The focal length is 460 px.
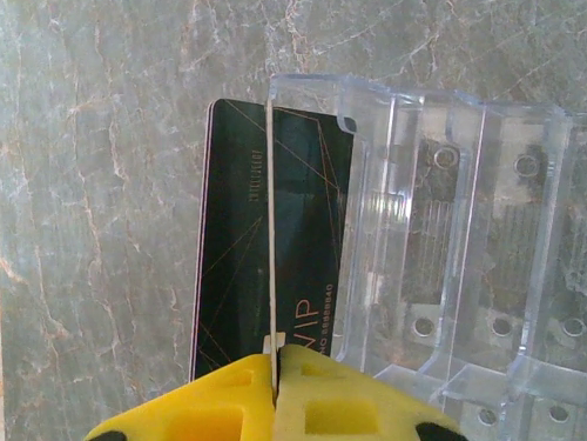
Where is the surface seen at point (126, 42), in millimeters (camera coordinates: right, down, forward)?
(-109, -115, 291)

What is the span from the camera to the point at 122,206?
30.5 cm

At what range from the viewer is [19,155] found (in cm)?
35.7

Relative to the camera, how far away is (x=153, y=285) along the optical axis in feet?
0.98

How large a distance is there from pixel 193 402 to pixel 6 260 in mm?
380

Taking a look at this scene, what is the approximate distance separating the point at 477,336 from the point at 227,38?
7.82 inches

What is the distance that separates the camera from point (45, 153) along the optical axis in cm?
34.1

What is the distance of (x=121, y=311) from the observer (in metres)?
0.32

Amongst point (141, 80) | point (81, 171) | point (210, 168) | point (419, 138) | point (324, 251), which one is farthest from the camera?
point (81, 171)

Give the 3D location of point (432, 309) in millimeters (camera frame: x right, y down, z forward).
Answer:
(63, 40, 212)

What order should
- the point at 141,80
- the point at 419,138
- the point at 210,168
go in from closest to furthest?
the point at 210,168 → the point at 419,138 → the point at 141,80

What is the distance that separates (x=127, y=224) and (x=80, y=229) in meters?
0.05

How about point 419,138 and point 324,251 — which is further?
point 419,138

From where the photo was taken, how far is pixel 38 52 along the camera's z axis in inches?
13.22

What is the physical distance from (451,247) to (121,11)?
24.9 cm

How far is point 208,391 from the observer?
7.4 centimetres

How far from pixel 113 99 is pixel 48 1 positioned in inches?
4.03

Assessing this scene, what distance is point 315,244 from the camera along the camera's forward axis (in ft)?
0.48

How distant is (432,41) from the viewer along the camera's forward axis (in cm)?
20.3

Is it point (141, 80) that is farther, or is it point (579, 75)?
point (141, 80)

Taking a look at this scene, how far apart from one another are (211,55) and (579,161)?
0.626ft

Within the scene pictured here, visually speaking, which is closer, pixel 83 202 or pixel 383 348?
pixel 383 348

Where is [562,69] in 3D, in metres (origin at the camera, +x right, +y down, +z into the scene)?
(0.106, -0.059, 0.181)
